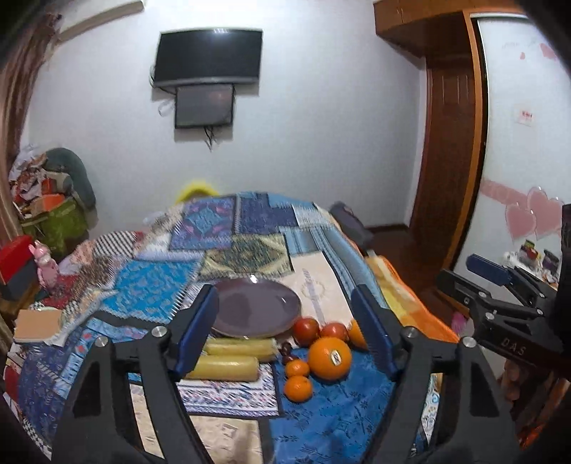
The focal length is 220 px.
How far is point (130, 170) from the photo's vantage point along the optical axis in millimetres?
1224

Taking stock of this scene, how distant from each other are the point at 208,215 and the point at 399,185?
201.5 cm

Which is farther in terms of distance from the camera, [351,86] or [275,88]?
[351,86]

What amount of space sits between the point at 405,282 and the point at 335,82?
163.4 centimetres

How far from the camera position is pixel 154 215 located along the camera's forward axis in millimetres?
795

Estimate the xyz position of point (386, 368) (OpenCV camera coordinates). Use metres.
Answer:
(0.037, 0.051, 0.063)

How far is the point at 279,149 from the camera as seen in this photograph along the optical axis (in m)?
1.538

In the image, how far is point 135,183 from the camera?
1273 mm

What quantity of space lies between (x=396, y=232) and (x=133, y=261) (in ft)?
7.785

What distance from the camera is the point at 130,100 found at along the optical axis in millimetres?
1023

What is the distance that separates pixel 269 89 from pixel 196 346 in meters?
1.628

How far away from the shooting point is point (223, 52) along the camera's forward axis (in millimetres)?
1053

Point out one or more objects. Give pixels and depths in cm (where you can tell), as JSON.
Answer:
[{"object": "purple plate", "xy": [255, 312], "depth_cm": 38.9}, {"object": "pink toy", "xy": [46, 266]}, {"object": "red box", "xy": [14, 264]}, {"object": "small dark fruit", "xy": [285, 351], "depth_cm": 31.0}, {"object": "quilt", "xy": [249, 250], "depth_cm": 61.9}]

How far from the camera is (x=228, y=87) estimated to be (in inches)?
46.31

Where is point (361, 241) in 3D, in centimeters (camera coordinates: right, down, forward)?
(58.8, 9.1, 165.7)

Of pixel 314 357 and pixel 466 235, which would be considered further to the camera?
pixel 466 235

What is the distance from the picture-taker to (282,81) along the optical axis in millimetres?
1322

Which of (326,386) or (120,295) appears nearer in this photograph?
(326,386)
